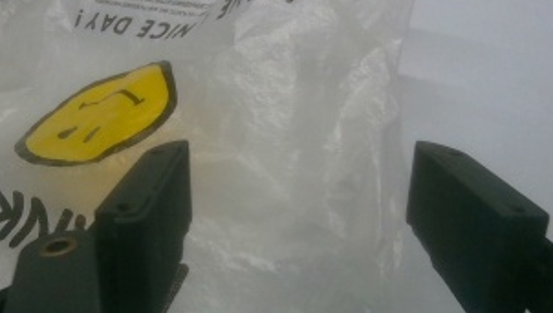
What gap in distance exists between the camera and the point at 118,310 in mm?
71

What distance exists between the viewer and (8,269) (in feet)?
0.637

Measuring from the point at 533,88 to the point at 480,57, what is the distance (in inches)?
1.62

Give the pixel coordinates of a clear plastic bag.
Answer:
(244, 59)

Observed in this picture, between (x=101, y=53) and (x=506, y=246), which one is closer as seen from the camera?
(x=506, y=246)

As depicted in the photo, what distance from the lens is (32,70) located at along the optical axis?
299 millimetres

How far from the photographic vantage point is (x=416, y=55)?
0.285m

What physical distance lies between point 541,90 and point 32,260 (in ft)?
0.948

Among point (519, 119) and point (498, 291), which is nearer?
point (498, 291)

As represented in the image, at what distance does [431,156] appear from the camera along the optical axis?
3.57 inches

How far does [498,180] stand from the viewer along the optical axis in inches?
3.18

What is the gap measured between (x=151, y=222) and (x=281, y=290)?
0.108 meters

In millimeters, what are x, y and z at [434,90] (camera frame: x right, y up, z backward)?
(103, 43, -260)

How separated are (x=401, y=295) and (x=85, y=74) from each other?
0.258 metres

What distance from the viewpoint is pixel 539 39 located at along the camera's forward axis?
29.0 centimetres

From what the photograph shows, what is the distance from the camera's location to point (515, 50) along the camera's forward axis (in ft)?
0.928

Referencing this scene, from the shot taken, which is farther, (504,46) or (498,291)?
(504,46)

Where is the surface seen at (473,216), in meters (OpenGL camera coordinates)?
(0.037, -0.011, -0.076)
